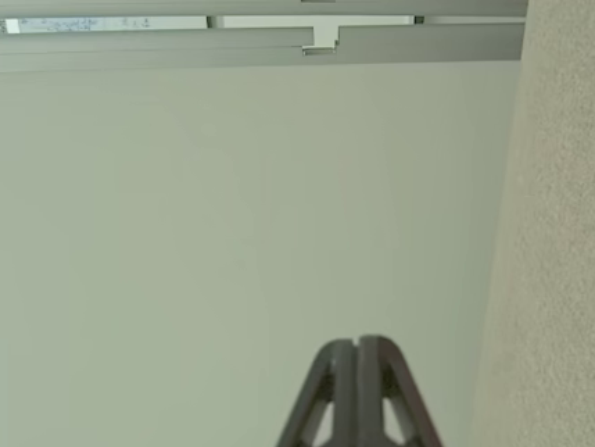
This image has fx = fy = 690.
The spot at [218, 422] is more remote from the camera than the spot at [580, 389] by 63.0 centimetres.
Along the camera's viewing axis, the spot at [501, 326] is 45.5 centimetres out.
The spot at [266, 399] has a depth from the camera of 92.6 centimetres.
